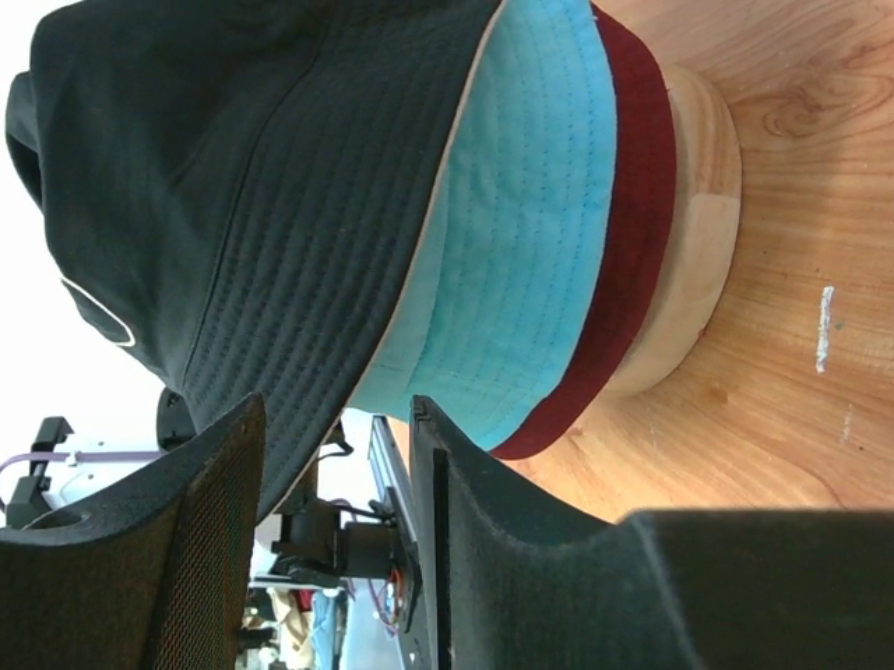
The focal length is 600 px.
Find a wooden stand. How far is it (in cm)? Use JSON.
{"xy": [703, 233], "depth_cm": 21.4}
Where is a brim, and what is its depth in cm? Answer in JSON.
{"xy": [349, 152], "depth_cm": 15.6}
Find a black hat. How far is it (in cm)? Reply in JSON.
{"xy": [231, 129], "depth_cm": 17.0}
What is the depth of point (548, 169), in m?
0.18
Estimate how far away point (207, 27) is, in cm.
17.4
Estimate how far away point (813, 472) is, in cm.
17.7
